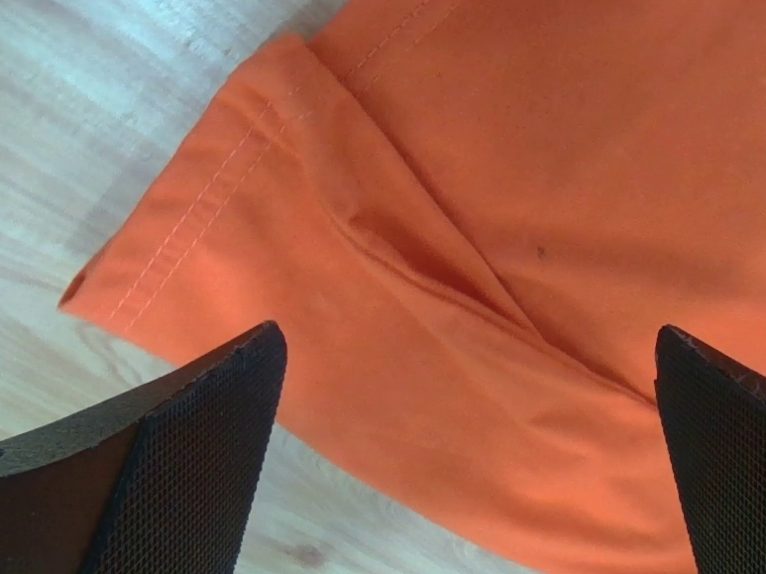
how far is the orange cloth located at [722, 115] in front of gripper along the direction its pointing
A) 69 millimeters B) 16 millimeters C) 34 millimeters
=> A
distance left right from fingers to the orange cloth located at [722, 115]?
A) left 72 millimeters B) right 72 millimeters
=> B
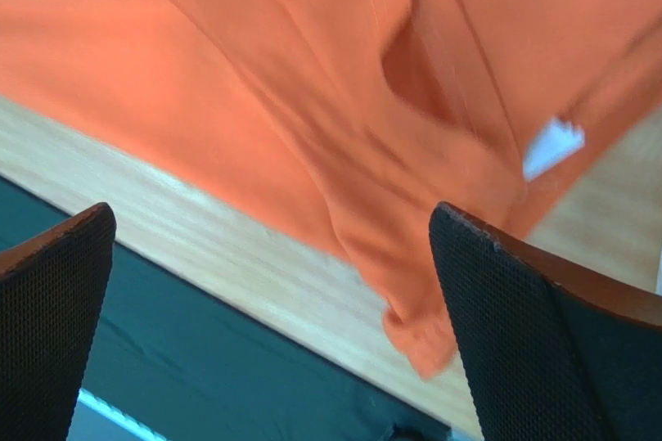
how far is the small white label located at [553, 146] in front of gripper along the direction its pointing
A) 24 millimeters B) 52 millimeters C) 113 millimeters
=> B
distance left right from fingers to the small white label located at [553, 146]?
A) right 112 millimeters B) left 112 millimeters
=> A
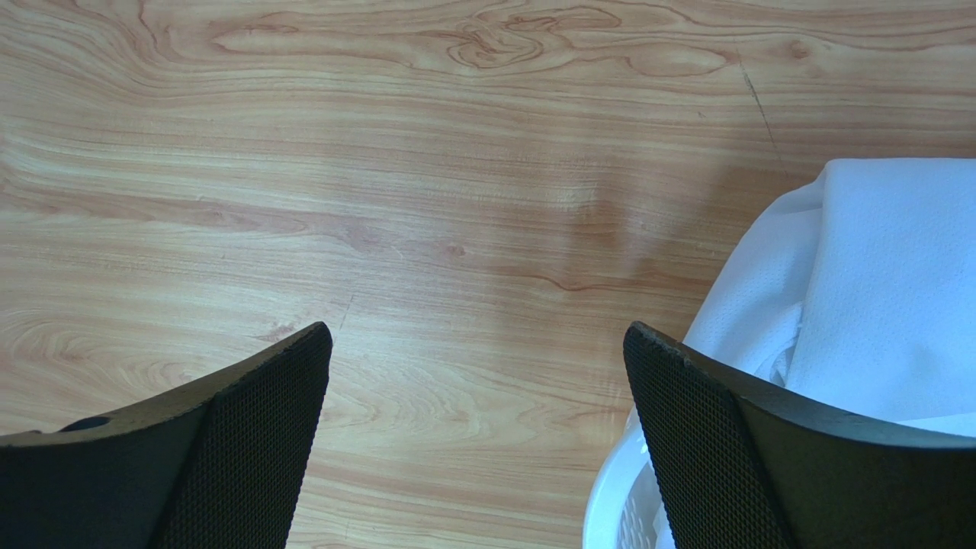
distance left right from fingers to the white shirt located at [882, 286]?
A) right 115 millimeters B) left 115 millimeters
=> A
